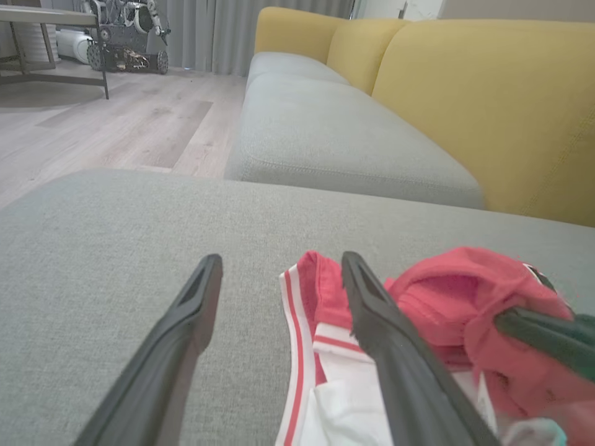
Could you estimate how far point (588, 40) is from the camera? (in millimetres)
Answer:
It's 577 millimetres away.
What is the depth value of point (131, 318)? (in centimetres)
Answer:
It's about 19.6 centimetres away.
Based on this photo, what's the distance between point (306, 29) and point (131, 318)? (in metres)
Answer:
About 2.843 metres.
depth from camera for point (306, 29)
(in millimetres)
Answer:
Its depth is about 2511 millimetres.
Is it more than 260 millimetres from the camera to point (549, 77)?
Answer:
yes
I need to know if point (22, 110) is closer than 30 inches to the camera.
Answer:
no
